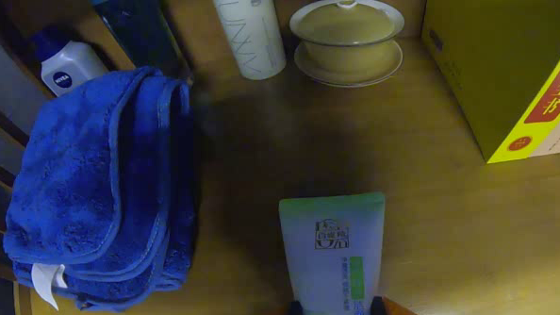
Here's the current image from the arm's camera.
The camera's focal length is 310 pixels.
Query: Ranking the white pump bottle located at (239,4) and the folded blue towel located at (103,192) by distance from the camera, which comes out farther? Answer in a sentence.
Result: I think the white pump bottle.
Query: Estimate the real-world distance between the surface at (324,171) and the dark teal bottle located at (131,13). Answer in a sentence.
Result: I get 8.3 inches.
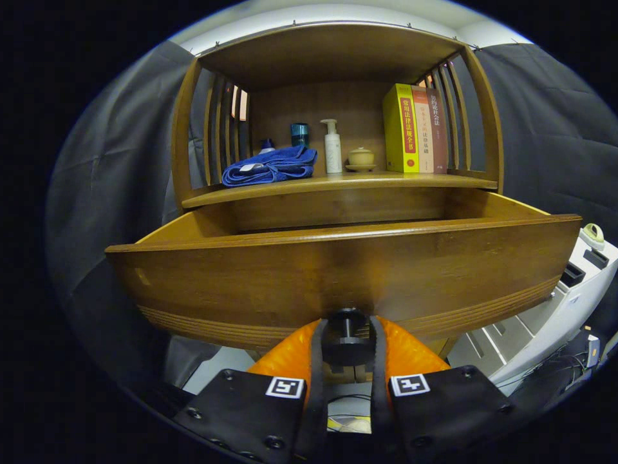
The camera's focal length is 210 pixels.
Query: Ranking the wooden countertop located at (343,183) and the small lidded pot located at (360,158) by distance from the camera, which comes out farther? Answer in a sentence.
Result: I think the small lidded pot.
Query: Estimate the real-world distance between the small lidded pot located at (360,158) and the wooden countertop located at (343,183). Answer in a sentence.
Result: I get 11.5 inches.
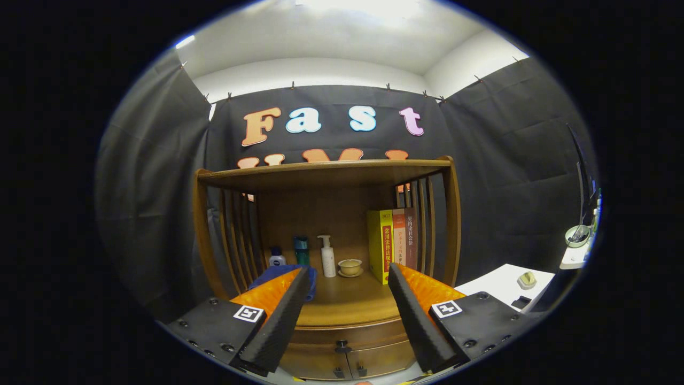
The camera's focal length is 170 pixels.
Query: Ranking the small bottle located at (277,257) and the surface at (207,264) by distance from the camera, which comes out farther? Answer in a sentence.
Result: I think the small bottle located at (277,257).
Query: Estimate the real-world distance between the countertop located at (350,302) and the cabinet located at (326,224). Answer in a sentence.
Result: I get 13.3 inches.
